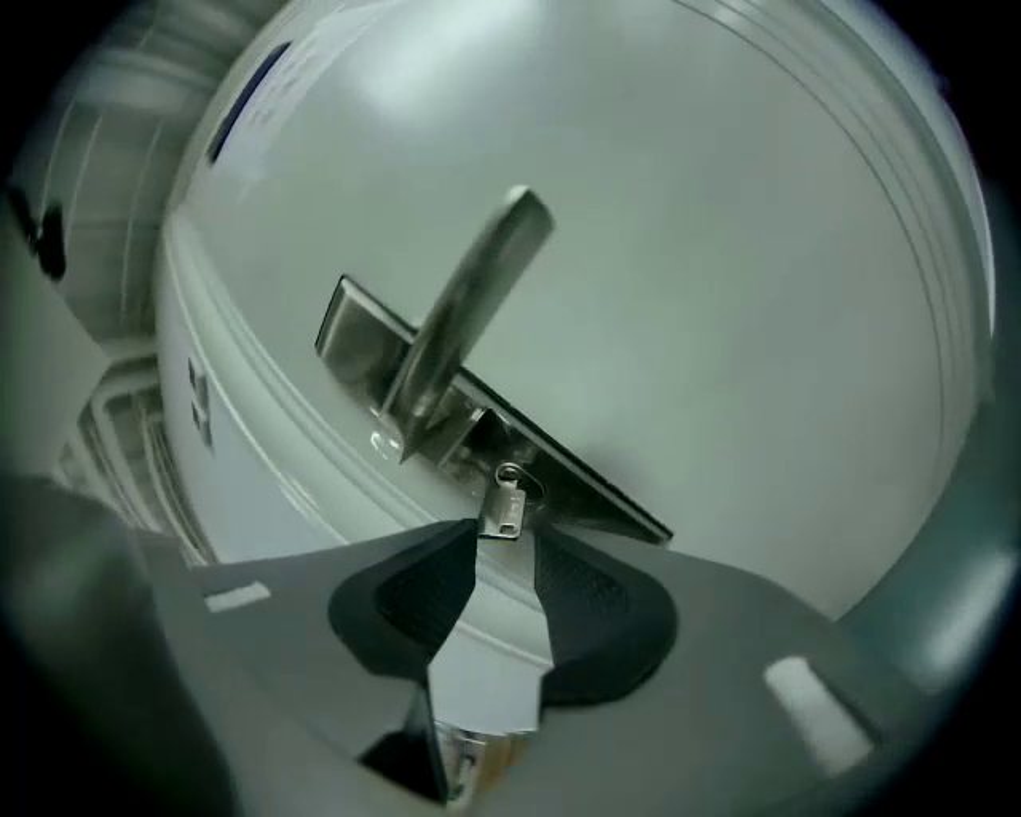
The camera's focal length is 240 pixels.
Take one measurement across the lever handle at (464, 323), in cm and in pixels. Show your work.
True size ≈ 2.0 cm
Endpoints: (434, 305), (482, 334)
Size in the image = √((482 - 434)² + (334 - 305)²) = 56 px
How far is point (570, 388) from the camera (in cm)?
14.4
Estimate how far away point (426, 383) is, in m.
0.090
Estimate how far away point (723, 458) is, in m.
0.134
